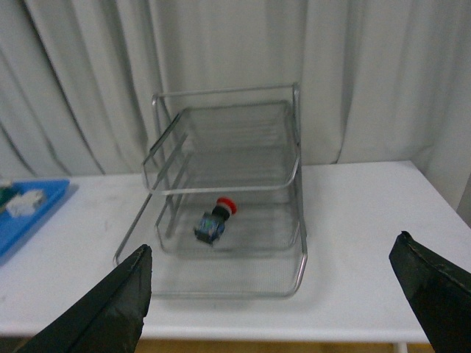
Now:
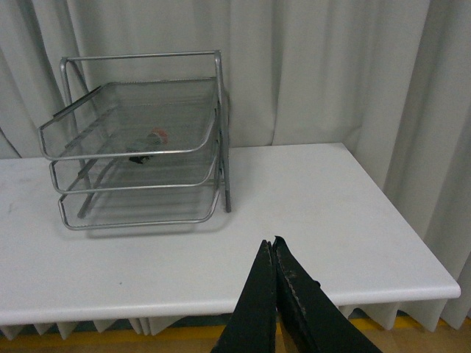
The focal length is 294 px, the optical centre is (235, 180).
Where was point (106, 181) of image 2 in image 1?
[184, 202]
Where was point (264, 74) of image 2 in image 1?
[335, 97]
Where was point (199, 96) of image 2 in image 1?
[271, 121]
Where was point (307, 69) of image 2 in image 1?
[380, 91]
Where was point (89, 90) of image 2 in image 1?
[170, 118]
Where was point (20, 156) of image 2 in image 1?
[104, 172]
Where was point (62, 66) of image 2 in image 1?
[154, 102]
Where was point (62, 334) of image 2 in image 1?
hidden
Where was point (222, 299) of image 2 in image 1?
[310, 329]
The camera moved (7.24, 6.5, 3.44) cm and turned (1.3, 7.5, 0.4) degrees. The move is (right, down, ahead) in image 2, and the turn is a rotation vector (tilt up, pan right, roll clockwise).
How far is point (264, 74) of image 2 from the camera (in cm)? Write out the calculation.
In image 1: (335, 97)
Lens distortion: small
Without the rotation = (335, 97) rotated by (-1.3, -7.5, -0.4) degrees = (293, 106)
Disparity in y = 106 - 74 = 32 px
Pixels from centre = 106 - 180 = -74 px
Depth = (focal length · move down - pixels from centre · move ahead) / disparity = (294 · 6.5 - (-74) · 3.44) / 32 = (1911 - (-254.56)) / 32 = 2165.56 / 32 = 67.7 cm
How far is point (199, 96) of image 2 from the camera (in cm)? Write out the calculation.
In image 1: (271, 121)
Lens distortion: small
Without the rotation = (271, 121) rotated by (-1.3, -7.5, -0.4) degrees = (232, 128)
Disparity in x = 232 - 199 = 33 px
Pixels from centre = 232 - 235 = -3 px
Depth = (focal length · move right - pixels from centre · move ahead) / disparity = (294 · 7.24 - (-3) · 3.44) / 33 = (2128.56 - (-10.32)) / 33 = 2138.88 / 33 = 64.8 cm
